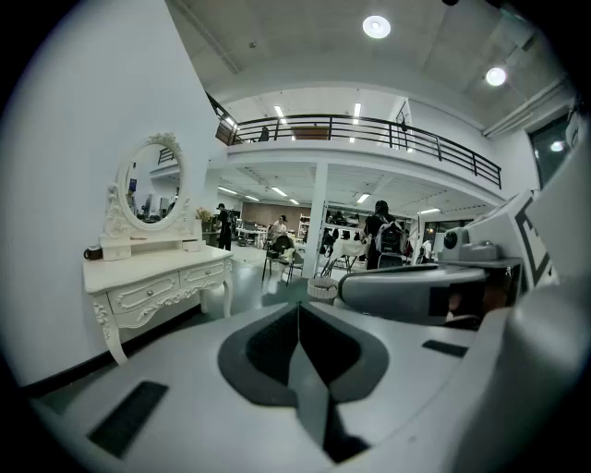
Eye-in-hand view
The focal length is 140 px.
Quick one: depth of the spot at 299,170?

Somewhere near 3.71 m.

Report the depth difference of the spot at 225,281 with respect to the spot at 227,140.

Around -1.93 m, I think.

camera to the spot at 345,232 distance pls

I'd say 3.20 m.

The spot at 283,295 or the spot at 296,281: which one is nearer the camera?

The closer one is the spot at 283,295.

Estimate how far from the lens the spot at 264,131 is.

Depth: 3.02 m.

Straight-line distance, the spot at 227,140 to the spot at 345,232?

It's about 3.81 m.

